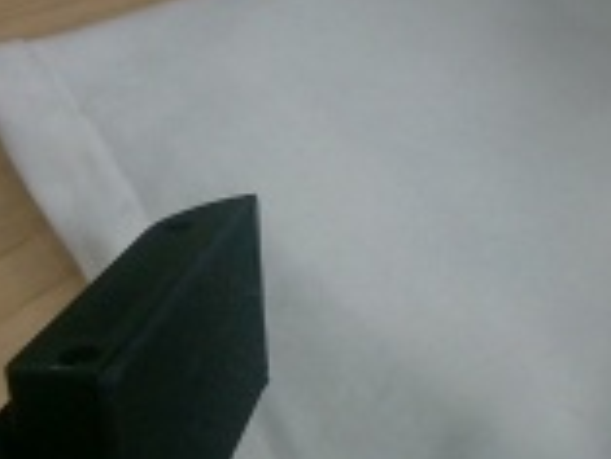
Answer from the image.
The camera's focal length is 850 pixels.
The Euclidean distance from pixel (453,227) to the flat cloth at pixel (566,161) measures 3.2 centimetres.
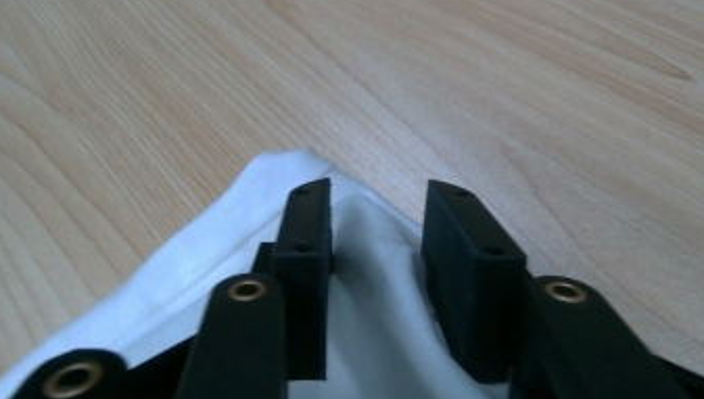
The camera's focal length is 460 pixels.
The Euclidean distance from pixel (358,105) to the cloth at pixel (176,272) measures 7.9 centimetres.
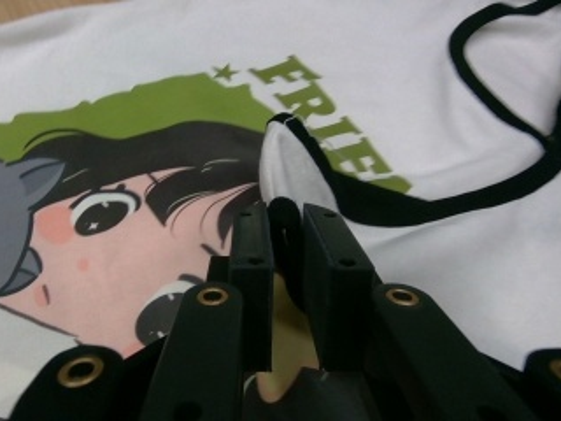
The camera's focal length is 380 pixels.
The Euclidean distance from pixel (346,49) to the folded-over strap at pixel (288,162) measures 11.6 centimetres.
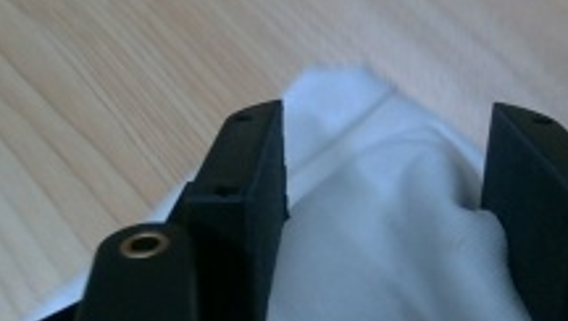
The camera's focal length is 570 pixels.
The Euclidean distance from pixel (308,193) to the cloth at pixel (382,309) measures 3.0 centimetres.
